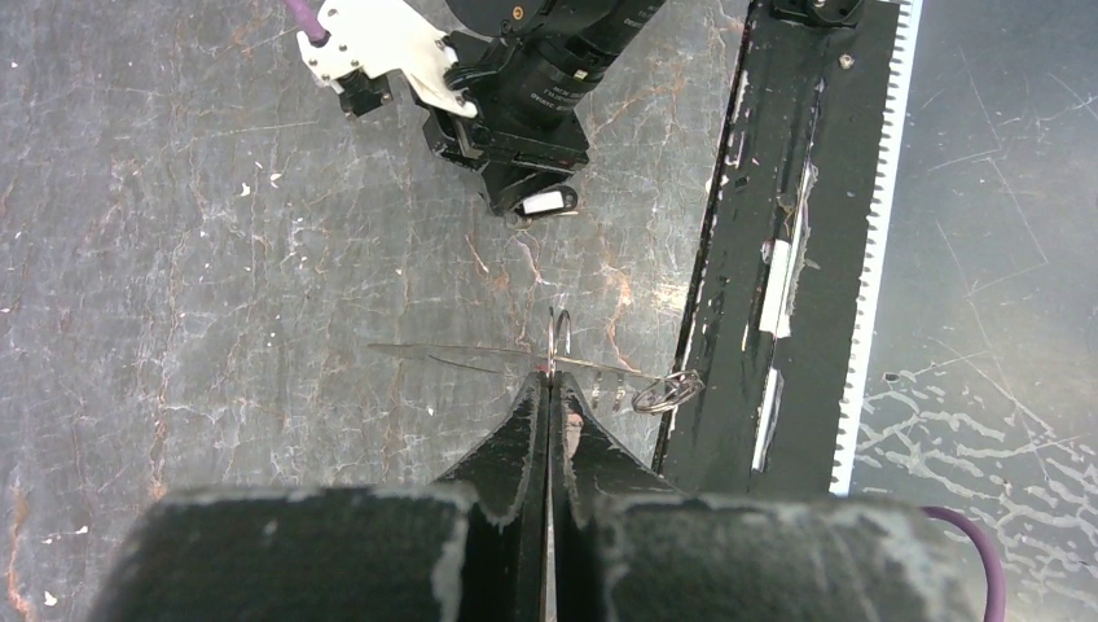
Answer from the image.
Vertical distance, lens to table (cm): 40
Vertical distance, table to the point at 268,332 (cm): 0
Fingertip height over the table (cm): 25
